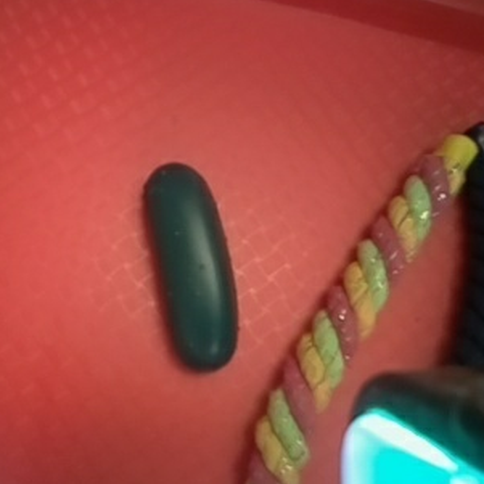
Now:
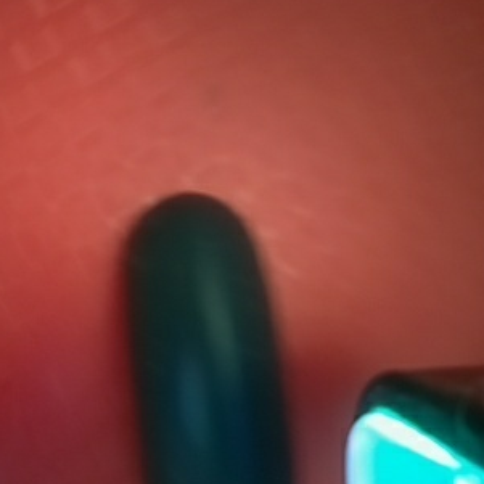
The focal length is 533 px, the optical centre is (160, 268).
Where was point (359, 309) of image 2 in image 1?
[264, 241]
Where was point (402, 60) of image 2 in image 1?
[278, 114]
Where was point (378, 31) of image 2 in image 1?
[264, 101]
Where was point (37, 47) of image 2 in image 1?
[91, 119]
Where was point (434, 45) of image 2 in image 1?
[295, 105]
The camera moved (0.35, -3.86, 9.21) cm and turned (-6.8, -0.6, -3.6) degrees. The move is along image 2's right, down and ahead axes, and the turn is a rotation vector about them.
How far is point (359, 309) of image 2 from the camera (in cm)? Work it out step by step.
Match in image 1: (264, 241)
Lens distortion: small
Without the rotation = (264, 241) rotated by (6.8, 0.6, 3.6) degrees = (275, 184)
Parallax in y = 184 - 309 = -125 px
Pixels from centre = 184 - 268 = -84 px
Depth = (focal length · move down - pixels from centre · move ahead) / parallax = (533 · (-3.86) - (-84) · 9.21) / (-125) = (-2057.38 - (-773.64)) / (-125) = -1283.74 / (-125) = 10.3 cm
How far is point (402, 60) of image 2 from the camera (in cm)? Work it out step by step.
Match in image 1: (278, 114)
Lens distortion: too large to triangulate
Depth ≈ 10.4 cm
